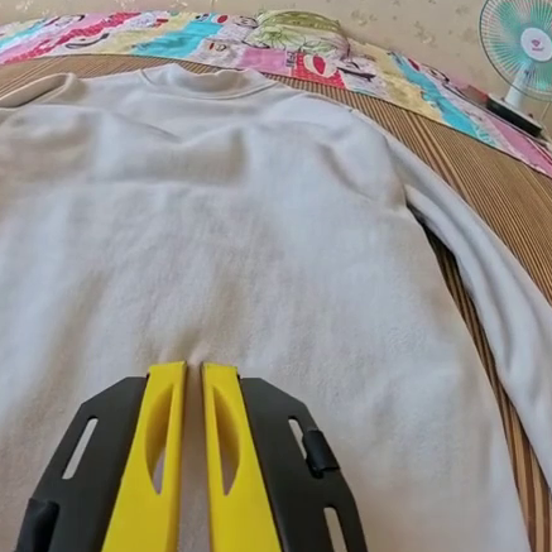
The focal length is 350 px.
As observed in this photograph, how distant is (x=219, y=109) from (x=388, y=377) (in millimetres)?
361

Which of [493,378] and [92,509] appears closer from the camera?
[92,509]

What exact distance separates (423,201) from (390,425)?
20.0 centimetres

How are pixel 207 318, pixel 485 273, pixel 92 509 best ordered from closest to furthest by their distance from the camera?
pixel 92 509 < pixel 207 318 < pixel 485 273

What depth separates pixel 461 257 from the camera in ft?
0.889

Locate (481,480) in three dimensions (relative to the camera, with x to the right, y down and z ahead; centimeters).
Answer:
(11.8, 9.8, 15.6)

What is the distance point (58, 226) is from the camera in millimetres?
217

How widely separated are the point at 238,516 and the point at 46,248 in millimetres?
212

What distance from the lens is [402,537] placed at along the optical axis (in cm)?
13.0

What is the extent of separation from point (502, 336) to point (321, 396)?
0.154 meters

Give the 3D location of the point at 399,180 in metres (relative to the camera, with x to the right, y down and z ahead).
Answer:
(0.107, -0.085, 0.305)

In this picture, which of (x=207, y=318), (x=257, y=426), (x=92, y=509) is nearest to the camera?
(x=92, y=509)

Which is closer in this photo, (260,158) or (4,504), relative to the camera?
(4,504)

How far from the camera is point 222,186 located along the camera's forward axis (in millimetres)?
280

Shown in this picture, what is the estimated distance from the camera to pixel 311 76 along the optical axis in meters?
0.711

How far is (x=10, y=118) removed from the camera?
286mm

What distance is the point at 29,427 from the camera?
0.121 m

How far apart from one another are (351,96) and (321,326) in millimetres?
572

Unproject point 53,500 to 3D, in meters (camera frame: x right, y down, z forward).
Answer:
(-0.046, 0.046, 0.053)

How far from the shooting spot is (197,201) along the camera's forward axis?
26.0 centimetres

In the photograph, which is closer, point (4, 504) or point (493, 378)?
point (4, 504)

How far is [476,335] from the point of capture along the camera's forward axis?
0.246m

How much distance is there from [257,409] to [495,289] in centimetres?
24.0
